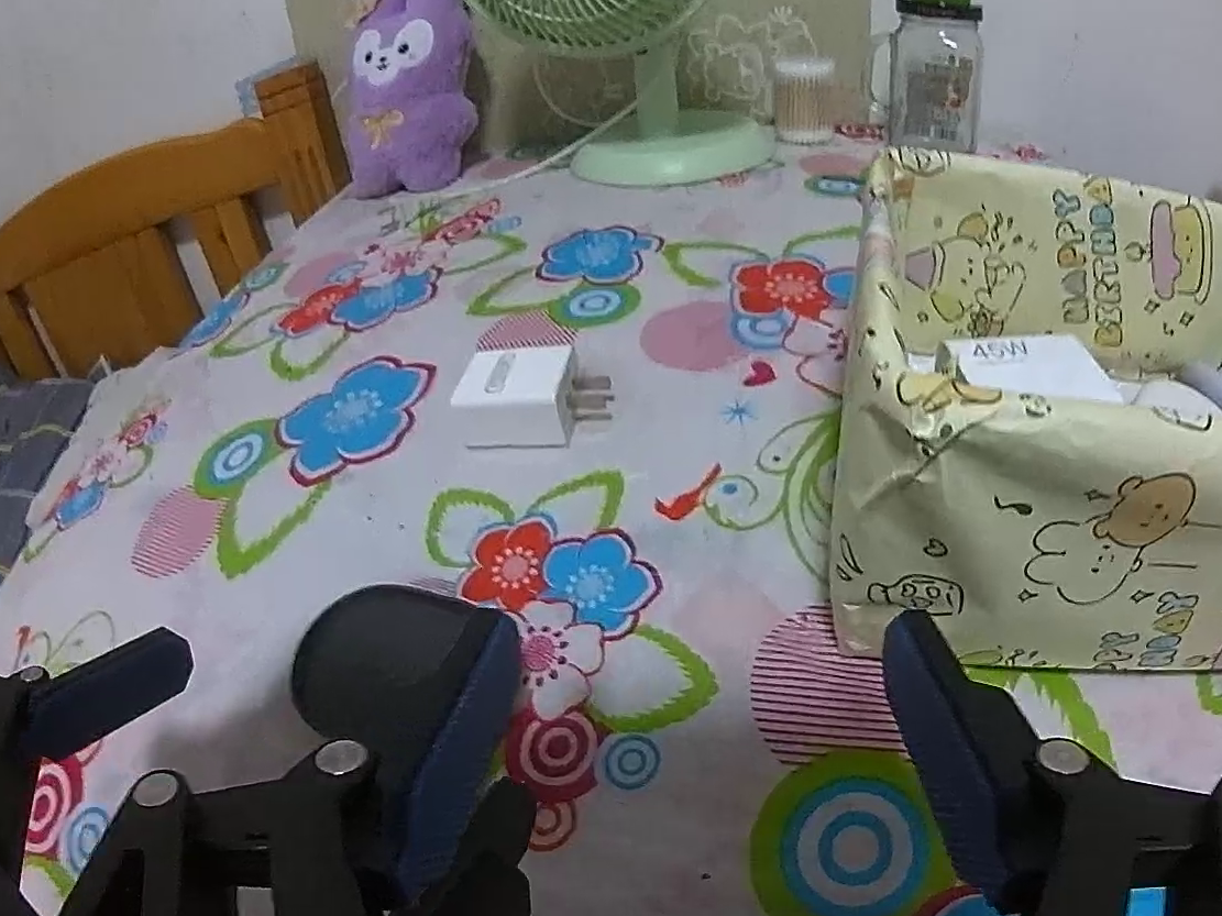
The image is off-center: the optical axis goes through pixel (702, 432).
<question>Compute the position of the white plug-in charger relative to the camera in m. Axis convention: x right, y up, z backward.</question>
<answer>[-0.072, 0.020, -0.256]</answer>
